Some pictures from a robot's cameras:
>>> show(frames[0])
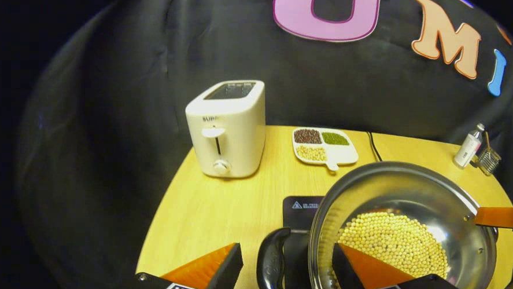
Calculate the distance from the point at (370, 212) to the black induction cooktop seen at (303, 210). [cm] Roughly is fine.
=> 9
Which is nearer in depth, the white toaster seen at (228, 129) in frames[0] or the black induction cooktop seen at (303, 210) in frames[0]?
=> black induction cooktop
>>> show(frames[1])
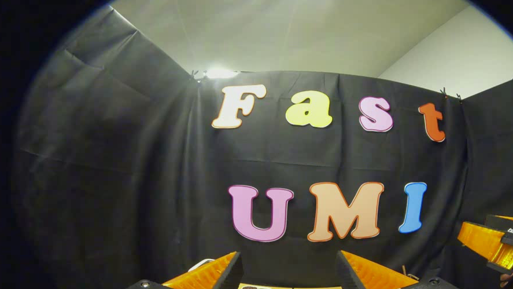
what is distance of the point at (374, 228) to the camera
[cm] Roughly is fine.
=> 61
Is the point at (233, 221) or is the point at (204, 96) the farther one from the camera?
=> point at (204, 96)
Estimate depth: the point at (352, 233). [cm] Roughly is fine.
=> 63
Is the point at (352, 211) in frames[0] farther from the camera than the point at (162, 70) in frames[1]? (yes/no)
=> no
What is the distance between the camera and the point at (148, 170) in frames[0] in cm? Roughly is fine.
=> 51
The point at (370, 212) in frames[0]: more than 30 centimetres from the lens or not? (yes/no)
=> no
